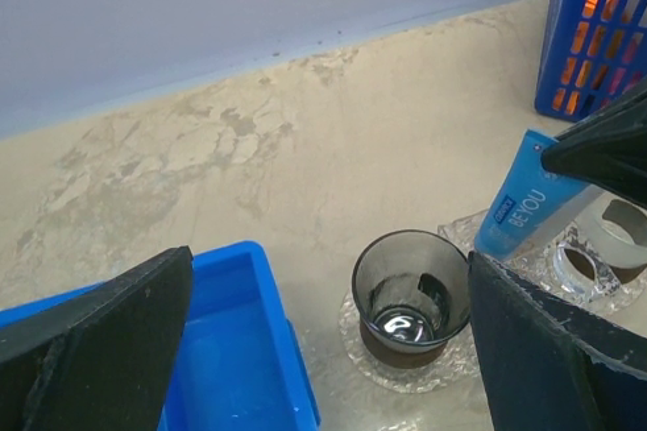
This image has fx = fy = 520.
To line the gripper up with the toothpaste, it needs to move 0.11 metres to the right.
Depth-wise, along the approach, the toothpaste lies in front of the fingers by 0.11 metres.
